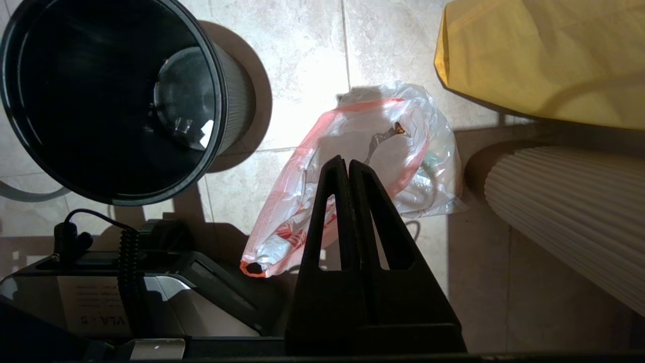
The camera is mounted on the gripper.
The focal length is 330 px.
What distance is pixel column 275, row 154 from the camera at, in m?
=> Close to 0.642 meters.
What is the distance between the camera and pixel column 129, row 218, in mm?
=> Approximately 683 millimeters.
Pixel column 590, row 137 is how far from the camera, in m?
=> It's 0.616 meters away.
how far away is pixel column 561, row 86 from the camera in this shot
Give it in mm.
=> I'd say 391 millimeters.
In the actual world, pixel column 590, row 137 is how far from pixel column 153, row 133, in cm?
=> It's about 83.0 centimeters.
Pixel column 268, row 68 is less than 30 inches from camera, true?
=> Yes.
